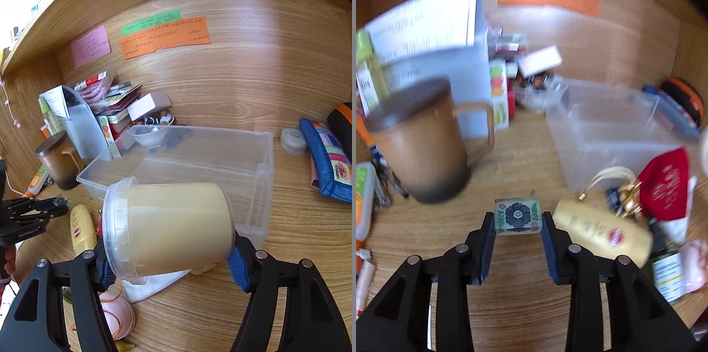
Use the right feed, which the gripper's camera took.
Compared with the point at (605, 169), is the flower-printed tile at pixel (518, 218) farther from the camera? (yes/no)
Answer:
No
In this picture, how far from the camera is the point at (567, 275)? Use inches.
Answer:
Roughly 2.6 in
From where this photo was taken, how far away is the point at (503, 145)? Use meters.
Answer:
Roughly 0.233 m
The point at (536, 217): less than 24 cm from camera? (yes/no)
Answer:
Yes
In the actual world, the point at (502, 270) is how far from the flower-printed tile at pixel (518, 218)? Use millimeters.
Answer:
Roughly 57 mm
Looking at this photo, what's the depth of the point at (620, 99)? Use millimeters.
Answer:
Roughly 252 mm
